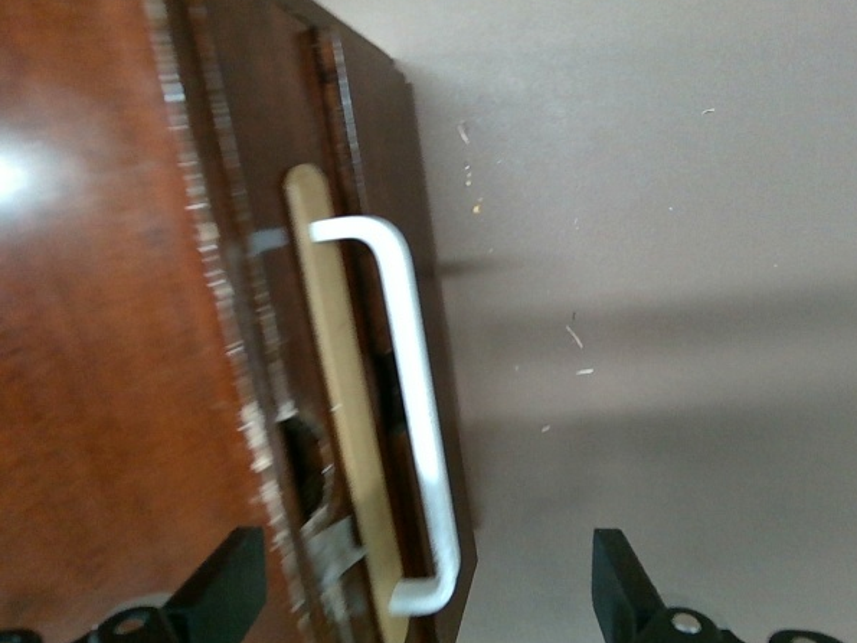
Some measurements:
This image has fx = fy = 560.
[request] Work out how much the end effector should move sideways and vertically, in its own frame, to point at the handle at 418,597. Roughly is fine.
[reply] Left 0.01 meters, then down 0.05 meters.
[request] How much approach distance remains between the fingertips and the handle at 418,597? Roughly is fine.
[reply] 0.05 meters.
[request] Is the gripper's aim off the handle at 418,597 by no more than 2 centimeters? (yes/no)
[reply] No.
